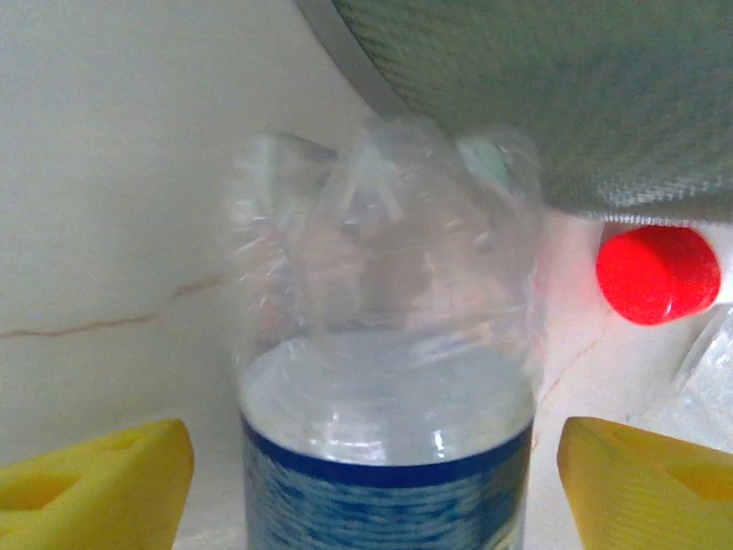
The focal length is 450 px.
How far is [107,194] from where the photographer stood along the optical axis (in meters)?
0.09

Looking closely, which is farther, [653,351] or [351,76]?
[653,351]

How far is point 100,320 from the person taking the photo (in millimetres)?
95

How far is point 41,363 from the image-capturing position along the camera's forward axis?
3.61 inches

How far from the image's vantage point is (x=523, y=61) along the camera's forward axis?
71 millimetres

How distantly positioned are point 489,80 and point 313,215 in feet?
0.16

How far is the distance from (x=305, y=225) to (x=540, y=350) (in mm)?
86

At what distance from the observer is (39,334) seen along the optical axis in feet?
0.30

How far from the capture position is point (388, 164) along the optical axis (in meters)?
0.11

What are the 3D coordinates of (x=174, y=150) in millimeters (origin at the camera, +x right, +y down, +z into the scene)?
(-41, -26, 96)

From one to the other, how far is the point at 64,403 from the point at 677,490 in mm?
112

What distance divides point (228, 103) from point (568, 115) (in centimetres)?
6.9

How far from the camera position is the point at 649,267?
13.0cm

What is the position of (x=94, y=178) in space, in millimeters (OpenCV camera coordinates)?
(-56, -20, 91)

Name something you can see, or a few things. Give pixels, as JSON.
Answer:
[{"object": "blue-labelled bottle", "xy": [384, 453]}]

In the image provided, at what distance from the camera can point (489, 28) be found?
0.226ft

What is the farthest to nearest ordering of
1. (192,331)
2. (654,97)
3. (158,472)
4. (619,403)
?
(619,403)
(192,331)
(158,472)
(654,97)

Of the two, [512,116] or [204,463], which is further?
[204,463]
